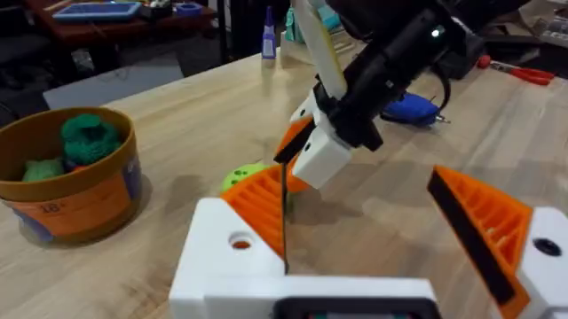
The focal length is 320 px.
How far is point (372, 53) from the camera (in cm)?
30.0
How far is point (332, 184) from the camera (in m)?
0.44
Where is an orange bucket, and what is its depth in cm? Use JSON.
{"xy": [74, 206], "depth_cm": 30.5}
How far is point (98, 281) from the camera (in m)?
0.31
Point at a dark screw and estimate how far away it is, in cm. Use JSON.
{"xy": [545, 245], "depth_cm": 10.9}
